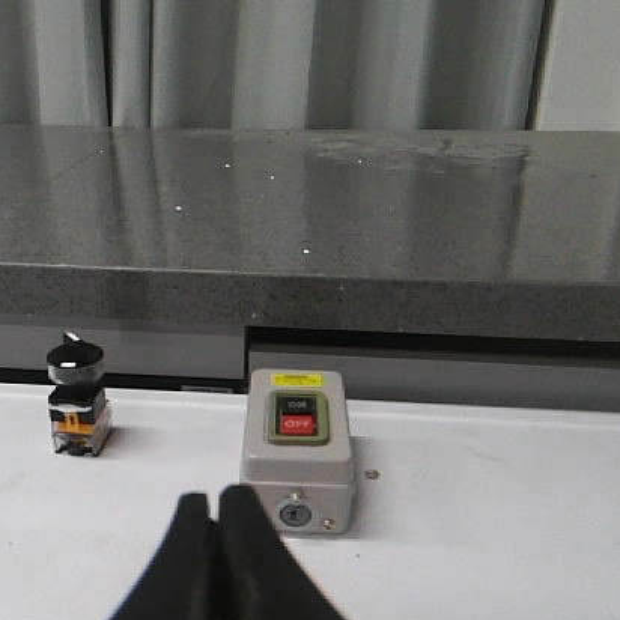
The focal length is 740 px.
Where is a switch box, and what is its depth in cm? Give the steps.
Pixel: (297, 447)
Opposite edges: (243, 451), (351, 451)
Size in pixels = 351 - 243 = 108 px
Physical size ≈ 5.6 cm
Depth = focal length * physical size / size in pixels = 740 * 5.6 / 108 = 38.4 cm
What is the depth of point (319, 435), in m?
0.392
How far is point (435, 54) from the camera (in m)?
1.030
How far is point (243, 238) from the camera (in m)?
0.576
